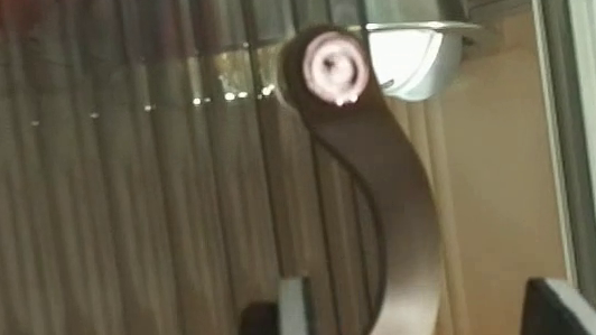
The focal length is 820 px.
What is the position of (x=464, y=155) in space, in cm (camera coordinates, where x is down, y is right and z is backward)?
(-0.6, 8.7, -43.6)

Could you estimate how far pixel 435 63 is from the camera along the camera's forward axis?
1.186ft

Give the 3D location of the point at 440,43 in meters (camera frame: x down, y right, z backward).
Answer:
(-0.049, 0.057, -0.339)

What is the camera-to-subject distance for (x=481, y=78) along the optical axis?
41.9cm

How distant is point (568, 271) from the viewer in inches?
14.18

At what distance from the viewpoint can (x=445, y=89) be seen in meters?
0.44

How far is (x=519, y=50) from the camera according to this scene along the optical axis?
39.6 centimetres

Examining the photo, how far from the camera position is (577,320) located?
14.9 centimetres

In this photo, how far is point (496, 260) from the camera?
42.4 centimetres

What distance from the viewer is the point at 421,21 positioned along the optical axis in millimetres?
333

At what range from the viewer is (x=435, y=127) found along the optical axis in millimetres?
449
